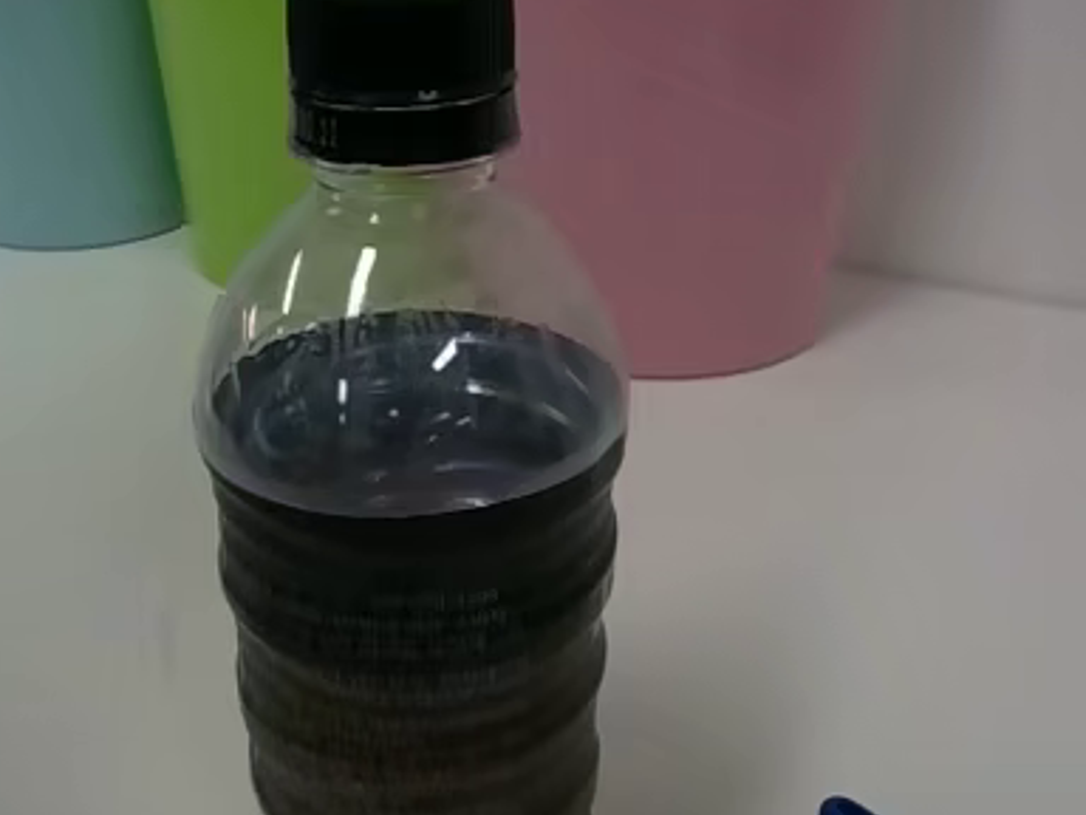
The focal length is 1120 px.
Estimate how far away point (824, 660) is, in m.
0.303
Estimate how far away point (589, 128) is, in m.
0.396
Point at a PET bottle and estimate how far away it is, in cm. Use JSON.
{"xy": [411, 496], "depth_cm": 15.4}
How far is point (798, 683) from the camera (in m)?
0.296
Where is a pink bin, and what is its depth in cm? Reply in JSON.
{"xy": [705, 15], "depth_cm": 36.4}
